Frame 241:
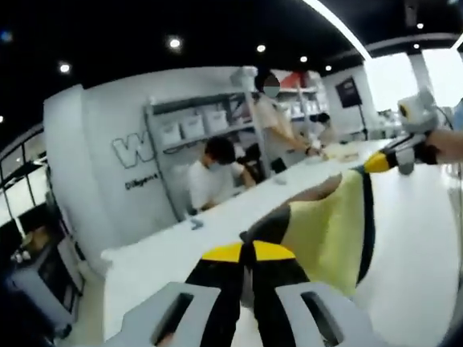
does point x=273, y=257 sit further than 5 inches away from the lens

no

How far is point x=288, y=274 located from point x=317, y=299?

Close to 0.9 inches.

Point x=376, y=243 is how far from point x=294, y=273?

That's roughly 11.7 inches.

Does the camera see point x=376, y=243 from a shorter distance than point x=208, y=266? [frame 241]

no

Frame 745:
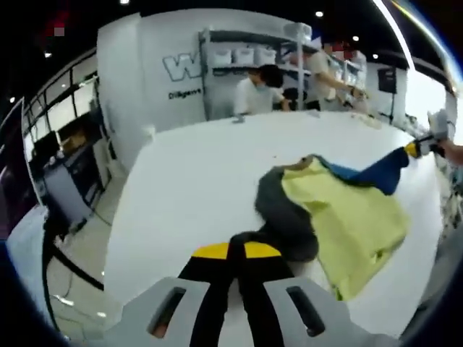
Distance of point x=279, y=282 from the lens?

That's 2.2 inches.

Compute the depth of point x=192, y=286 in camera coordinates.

The depth is 2.2 inches.

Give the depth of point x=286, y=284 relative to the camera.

Its depth is about 2.2 inches.

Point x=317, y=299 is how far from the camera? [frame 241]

Point x=317, y=299 sits about 1.9 inches away.

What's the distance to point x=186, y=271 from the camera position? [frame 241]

Maybe 9.1 inches.

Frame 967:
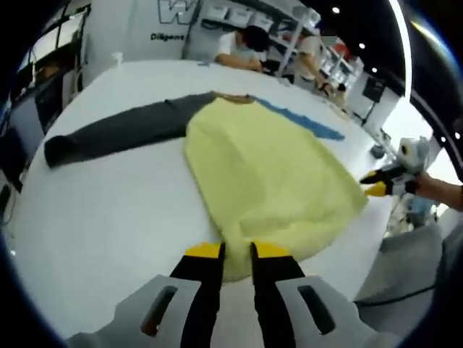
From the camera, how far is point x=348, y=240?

Close to 6.8 inches.

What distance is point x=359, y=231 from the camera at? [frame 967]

7.3 inches.

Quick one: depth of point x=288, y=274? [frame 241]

2.7 inches, roughly.

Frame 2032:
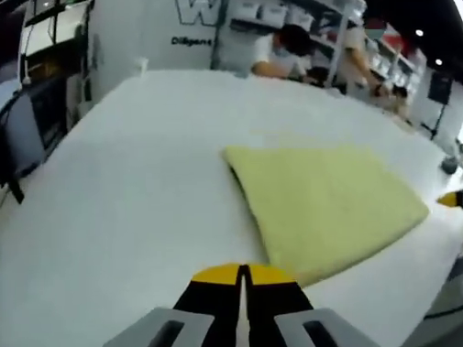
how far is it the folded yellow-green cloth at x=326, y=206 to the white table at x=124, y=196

The distance is about 9.9 inches.

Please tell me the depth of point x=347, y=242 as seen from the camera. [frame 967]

Approximately 6.6 inches.

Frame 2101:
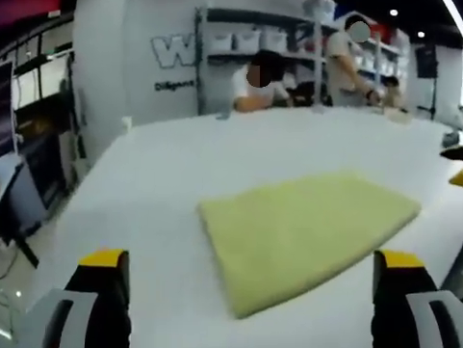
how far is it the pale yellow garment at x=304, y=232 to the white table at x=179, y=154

Around 17.1 inches.

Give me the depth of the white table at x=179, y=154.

Depth: 23.5 inches.

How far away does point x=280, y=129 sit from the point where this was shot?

31.6 inches.

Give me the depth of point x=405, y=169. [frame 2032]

It's about 15.5 inches away.

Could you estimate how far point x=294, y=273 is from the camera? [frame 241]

I'd say 2.7 inches.

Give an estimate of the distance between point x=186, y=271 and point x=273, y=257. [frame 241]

Around 8.1 inches.

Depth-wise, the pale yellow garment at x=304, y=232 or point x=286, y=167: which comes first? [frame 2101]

That would be the pale yellow garment at x=304, y=232.

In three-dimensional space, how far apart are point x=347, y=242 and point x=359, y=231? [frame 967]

Straight line: 1.9 inches.

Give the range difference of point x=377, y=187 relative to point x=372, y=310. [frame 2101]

8.4 inches behind.

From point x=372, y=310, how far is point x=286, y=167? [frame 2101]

Estimated: 14.8 inches.

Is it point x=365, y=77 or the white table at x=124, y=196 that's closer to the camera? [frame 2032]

The white table at x=124, y=196, I think.

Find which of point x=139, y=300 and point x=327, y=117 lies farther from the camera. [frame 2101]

Point x=327, y=117, I'd say.

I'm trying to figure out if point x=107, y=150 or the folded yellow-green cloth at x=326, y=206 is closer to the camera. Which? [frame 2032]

Looks like the folded yellow-green cloth at x=326, y=206.

